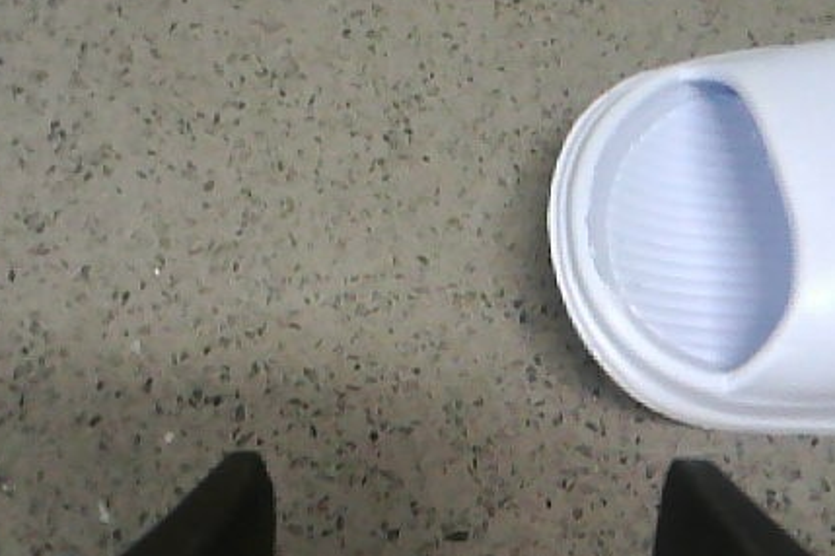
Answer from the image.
Q: In the direction the gripper is pointing, how far off is the slipper at (830, 236), in centimeters? Roughly is fine. Number only.
A: 9
Q: Lateral shift needed to align the end effector with the slipper at (830, 236), in centimeters? Roughly is fine. Number only. Positive means right.
A: 8
